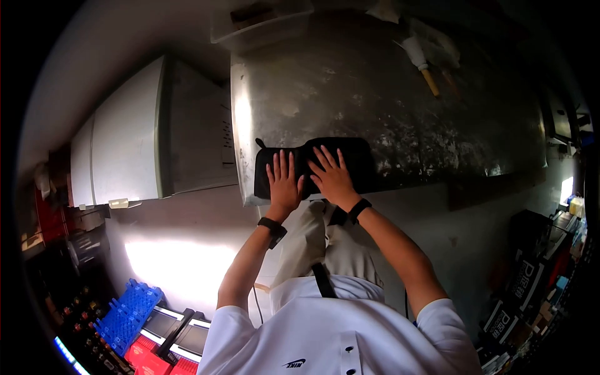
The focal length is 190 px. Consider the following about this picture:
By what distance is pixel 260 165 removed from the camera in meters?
0.54

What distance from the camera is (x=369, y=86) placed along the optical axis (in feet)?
1.63

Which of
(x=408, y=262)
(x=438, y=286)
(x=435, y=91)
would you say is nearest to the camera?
(x=438, y=286)

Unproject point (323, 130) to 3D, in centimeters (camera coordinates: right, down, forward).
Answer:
(4.3, -17.3, 52.3)

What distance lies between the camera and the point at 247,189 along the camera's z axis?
0.56 m

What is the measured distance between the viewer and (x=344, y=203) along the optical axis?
474 mm

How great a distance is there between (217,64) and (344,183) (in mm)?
1127

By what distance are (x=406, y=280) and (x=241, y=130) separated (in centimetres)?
57.6

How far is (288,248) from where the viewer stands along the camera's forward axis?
627mm

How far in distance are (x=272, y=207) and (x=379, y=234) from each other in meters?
0.27

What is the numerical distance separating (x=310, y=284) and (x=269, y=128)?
45.4cm

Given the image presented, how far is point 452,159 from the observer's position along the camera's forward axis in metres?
0.51

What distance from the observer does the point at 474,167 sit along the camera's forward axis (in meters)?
0.51

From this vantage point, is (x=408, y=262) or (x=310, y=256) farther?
(x=310, y=256)

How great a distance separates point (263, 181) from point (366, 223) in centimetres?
30.7

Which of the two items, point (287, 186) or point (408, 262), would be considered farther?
point (287, 186)

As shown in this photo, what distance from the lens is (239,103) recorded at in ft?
1.75

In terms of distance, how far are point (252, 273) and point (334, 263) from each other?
0.29 metres

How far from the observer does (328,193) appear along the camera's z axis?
0.51 meters

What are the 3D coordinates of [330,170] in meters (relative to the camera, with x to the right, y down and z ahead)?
(0.062, -0.058, 0.515)

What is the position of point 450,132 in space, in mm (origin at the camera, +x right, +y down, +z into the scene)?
(485, -200, 496)

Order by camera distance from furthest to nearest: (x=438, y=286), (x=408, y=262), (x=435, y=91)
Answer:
1. (x=435, y=91)
2. (x=408, y=262)
3. (x=438, y=286)

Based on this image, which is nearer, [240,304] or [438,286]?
[438,286]
